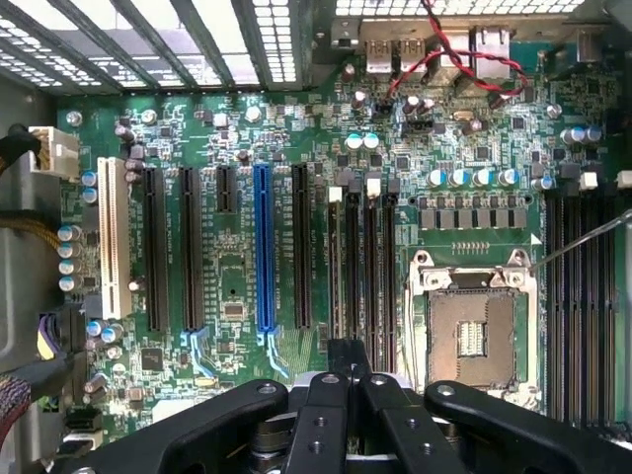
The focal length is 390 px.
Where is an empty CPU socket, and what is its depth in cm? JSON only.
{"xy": [472, 331], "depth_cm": 22.1}
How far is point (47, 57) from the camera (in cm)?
17.1
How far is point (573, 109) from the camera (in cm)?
22.0
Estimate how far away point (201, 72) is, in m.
0.196
